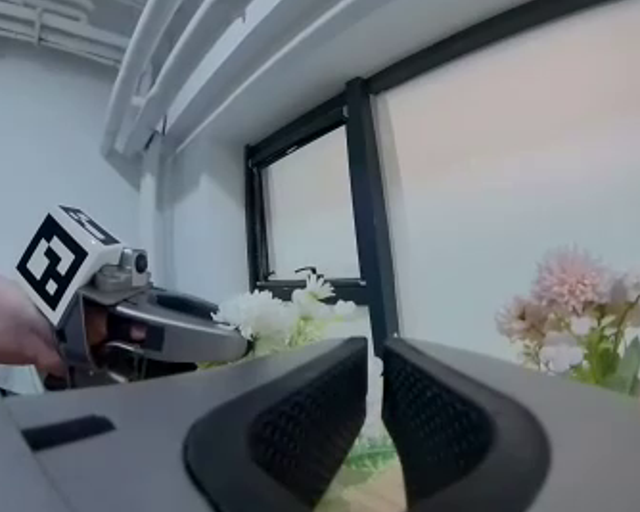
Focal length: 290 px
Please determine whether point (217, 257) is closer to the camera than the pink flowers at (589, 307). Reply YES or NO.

NO

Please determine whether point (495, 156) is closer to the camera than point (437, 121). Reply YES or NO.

YES

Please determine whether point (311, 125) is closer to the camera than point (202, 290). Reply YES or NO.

YES

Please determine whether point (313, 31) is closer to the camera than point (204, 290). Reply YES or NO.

YES

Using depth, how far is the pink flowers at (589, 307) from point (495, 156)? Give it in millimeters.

829

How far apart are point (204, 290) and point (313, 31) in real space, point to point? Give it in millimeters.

1519

